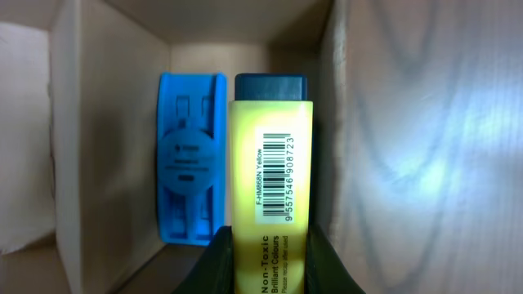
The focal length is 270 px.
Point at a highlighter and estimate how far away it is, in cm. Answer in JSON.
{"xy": [270, 107], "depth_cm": 7.7}
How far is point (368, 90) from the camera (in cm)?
21.8
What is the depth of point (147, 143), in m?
0.206
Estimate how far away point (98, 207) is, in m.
0.158
